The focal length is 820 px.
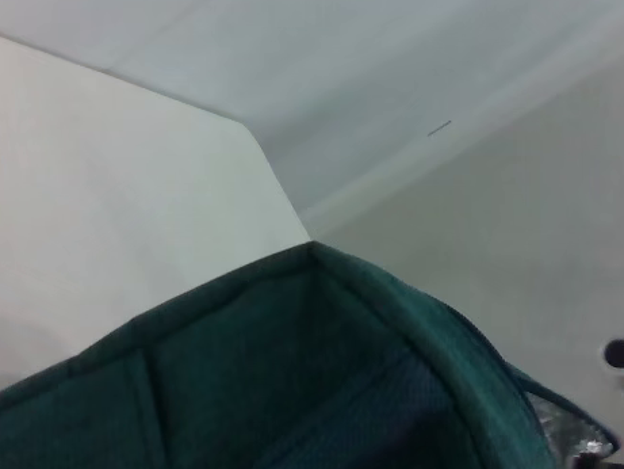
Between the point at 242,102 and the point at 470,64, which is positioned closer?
the point at 242,102

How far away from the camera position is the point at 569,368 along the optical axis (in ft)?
4.311

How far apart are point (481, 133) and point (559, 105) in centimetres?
13.5

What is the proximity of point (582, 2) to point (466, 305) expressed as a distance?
1.807 ft

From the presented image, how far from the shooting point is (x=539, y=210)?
130.3 cm

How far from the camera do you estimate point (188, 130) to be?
0.663 m

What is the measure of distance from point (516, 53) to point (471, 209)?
370 millimetres

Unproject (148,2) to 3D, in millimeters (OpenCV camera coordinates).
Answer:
(-101, -144, 518)

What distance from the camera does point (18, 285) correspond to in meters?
0.381

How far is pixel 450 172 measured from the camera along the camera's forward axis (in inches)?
51.61

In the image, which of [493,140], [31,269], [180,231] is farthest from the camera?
[493,140]

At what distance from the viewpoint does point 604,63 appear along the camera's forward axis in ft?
4.026

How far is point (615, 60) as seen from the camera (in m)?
1.243

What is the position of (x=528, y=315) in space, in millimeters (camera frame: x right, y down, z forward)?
(347, 129, 1316)

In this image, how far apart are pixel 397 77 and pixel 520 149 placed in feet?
1.587

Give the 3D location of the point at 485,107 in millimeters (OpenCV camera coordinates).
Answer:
(239, -175, 1137)

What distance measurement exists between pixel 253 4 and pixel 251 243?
0.603ft

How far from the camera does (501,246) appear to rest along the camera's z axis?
1314 mm

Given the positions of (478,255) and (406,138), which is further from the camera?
(478,255)

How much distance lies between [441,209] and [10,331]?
3.349 feet

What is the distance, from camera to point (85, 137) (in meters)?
0.507

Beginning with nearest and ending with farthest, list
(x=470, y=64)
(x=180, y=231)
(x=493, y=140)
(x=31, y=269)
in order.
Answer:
(x=31, y=269), (x=180, y=231), (x=470, y=64), (x=493, y=140)

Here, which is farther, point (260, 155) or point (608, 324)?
point (608, 324)
